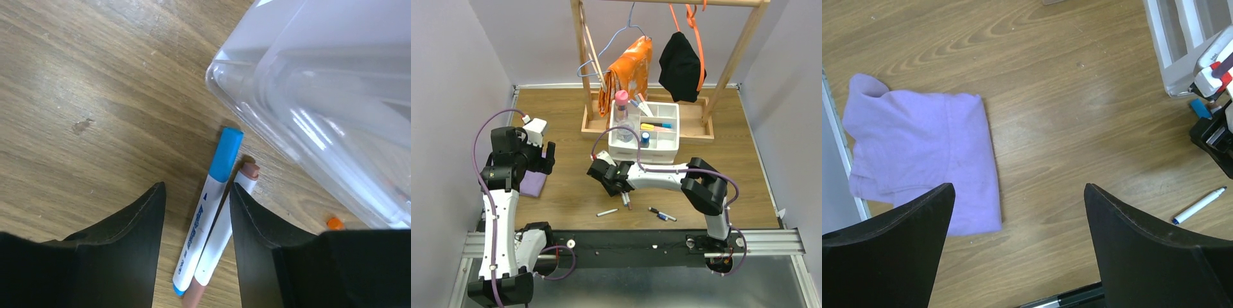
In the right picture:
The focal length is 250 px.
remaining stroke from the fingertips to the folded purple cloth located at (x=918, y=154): 5.3 in
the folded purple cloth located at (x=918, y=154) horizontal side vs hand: left
